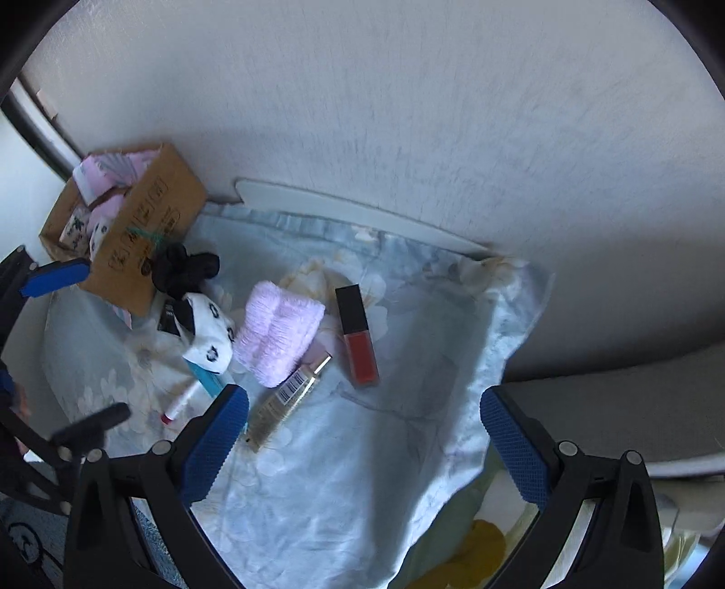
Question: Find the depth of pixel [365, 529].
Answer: 6.0 inches

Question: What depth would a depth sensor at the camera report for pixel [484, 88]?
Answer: 3.4 inches

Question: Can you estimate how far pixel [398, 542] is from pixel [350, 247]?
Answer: 9.1 inches

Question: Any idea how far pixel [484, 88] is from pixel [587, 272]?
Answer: 5.7 inches

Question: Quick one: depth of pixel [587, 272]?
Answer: 5.9 inches

